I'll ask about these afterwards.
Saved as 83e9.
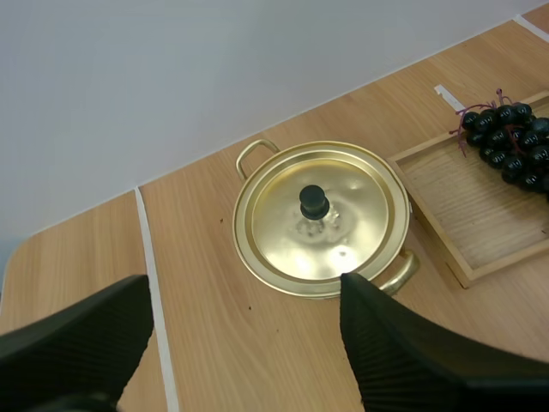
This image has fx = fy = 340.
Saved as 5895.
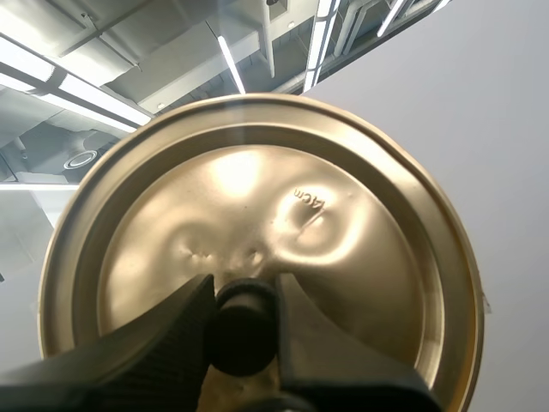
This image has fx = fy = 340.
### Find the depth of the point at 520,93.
41.5 cm.

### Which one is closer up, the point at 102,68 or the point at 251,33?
The point at 102,68.

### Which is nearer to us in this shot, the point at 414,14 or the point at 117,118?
The point at 117,118.

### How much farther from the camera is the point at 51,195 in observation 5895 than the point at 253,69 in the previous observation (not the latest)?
283.0 cm.

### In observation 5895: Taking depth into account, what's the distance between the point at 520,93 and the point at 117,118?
251.8 cm.

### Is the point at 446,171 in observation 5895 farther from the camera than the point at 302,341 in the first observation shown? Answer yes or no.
Yes.

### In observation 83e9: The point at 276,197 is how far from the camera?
34.4 cm.

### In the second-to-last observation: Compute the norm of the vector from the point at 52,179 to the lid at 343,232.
38.1 cm.

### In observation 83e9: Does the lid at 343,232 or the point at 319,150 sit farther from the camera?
The point at 319,150.

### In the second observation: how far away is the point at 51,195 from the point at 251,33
251.0 cm.

